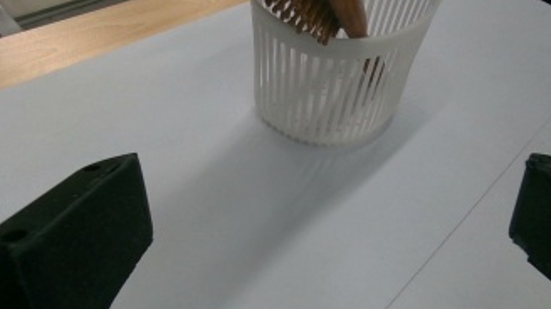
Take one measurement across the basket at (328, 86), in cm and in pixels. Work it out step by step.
Actual size ≈ 10.5 cm
Edge pixels: (256, 71), (409, 71)
Size in pixels = 409 - 256 = 153 px
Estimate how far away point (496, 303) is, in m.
0.219
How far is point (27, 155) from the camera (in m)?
0.238
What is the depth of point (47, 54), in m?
0.325
